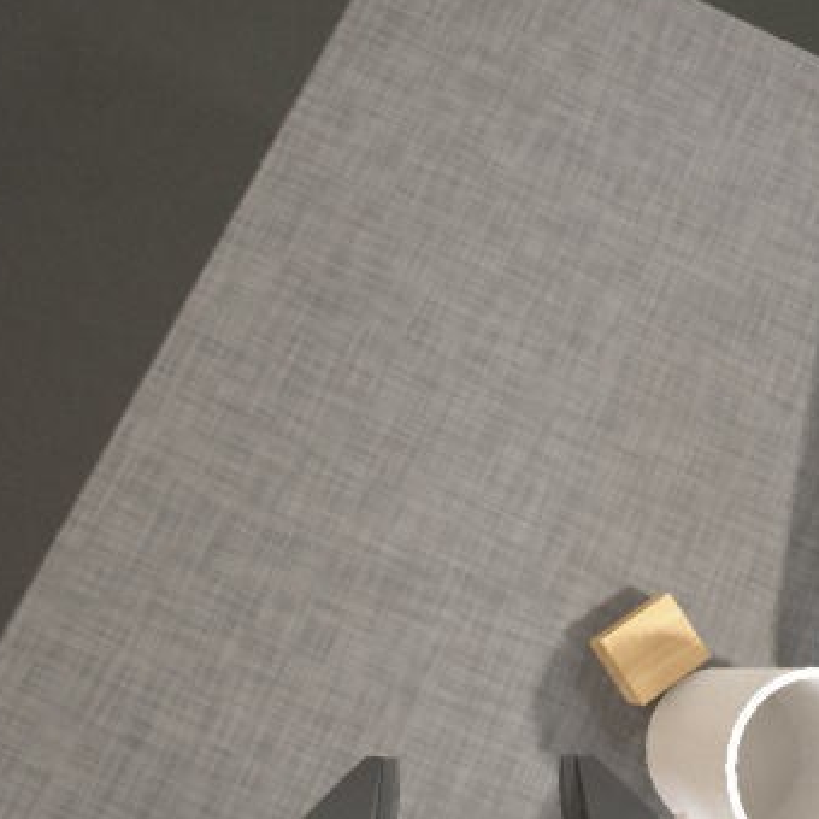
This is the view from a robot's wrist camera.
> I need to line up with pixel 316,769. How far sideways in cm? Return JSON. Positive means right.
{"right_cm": -6.9}
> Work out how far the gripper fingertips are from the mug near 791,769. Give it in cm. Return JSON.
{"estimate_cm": 32.3}
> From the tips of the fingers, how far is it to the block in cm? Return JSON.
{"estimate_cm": 27.3}
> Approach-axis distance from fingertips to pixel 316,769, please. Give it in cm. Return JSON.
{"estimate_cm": 18.6}
